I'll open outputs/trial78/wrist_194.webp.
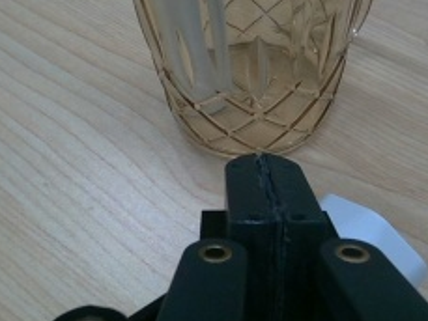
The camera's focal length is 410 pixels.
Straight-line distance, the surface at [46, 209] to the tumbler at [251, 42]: 10.1 centimetres.
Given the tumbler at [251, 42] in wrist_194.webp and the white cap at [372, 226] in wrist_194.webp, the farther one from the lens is the tumbler.
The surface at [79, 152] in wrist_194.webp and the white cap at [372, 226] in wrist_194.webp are 12.8 centimetres apart.
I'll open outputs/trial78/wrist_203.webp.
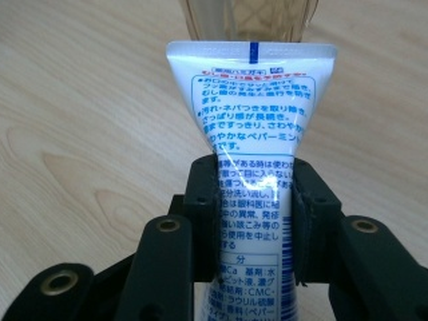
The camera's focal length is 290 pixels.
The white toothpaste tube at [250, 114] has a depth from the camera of 9.2 centimetres.
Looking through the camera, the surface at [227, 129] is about 9.2 centimetres away.
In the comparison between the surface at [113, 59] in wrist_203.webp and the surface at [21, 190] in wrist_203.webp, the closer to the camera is the surface at [21, 190] in wrist_203.webp.
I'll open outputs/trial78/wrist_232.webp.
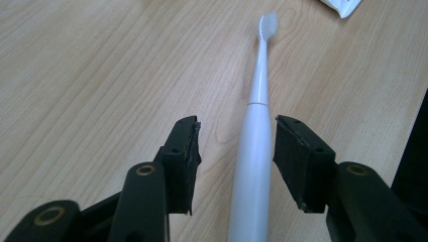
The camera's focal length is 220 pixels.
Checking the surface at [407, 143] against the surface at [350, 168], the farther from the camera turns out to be the surface at [407, 143].
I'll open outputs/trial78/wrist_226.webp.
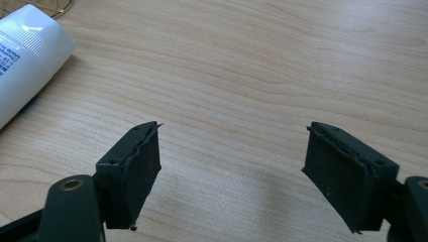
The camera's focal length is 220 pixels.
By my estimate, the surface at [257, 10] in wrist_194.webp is 11.6 centimetres from the camera.
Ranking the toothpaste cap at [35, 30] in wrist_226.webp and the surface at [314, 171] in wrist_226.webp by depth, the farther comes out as the toothpaste cap at [35, 30] in wrist_226.webp.
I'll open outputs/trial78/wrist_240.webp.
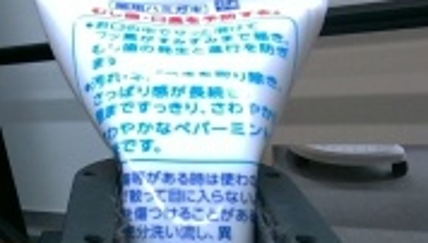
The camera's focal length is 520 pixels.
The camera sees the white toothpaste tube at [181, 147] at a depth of 9.2 centimetres.
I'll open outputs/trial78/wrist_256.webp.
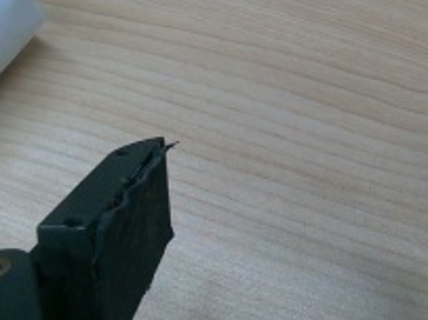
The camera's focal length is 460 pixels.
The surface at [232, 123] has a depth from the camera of 16.0 centimetres.
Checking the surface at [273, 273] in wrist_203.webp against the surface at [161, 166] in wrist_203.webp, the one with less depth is the surface at [273, 273] in wrist_203.webp.
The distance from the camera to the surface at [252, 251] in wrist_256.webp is 13.5 centimetres.
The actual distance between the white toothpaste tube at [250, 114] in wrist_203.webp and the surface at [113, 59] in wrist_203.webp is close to 19.4 centimetres.
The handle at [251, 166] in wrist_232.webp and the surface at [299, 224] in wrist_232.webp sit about 5.6 centimetres from each other.
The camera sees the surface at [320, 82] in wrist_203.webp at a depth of 9.4 centimetres.
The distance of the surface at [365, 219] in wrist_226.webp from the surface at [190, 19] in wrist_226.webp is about 18.9 centimetres.
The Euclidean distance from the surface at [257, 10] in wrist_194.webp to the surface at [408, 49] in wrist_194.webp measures 10.4 centimetres.
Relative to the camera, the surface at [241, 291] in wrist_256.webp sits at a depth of 12.9 centimetres.
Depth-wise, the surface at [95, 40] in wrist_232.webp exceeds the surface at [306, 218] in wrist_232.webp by 3.7 centimetres.
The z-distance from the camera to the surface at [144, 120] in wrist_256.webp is 16.4 centimetres.
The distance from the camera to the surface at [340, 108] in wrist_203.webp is 20.0 centimetres.
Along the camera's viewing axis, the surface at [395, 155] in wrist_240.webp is 173.9 centimetres out.
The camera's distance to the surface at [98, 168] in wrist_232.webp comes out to 16.6 centimetres.
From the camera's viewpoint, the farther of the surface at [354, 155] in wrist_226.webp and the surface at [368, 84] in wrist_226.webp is the surface at [368, 84] in wrist_226.webp.
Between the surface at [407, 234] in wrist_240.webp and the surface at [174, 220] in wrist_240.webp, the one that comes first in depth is the surface at [174, 220] in wrist_240.webp.
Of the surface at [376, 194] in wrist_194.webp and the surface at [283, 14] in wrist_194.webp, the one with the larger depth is the surface at [376, 194] in wrist_194.webp.
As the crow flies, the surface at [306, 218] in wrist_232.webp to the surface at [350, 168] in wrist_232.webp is 10.6 centimetres.
